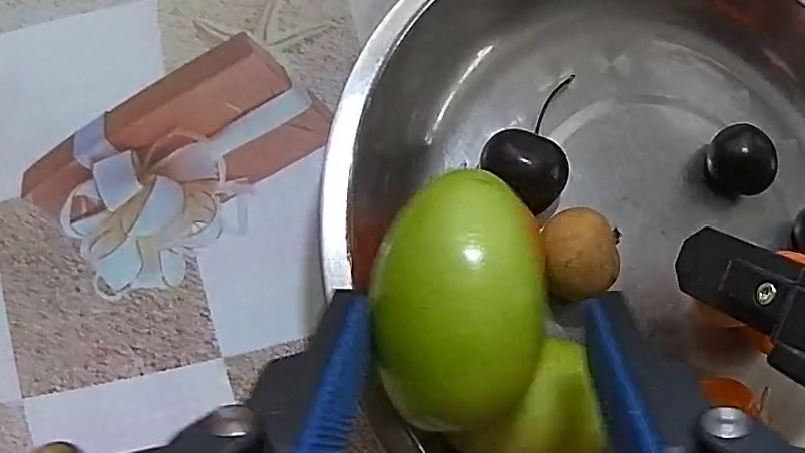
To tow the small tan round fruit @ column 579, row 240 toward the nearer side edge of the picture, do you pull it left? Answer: No.
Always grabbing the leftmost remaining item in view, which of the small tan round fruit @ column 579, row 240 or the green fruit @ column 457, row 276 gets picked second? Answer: The small tan round fruit.
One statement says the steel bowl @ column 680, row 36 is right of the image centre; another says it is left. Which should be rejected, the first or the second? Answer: The second.
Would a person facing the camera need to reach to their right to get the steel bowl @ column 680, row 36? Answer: No.
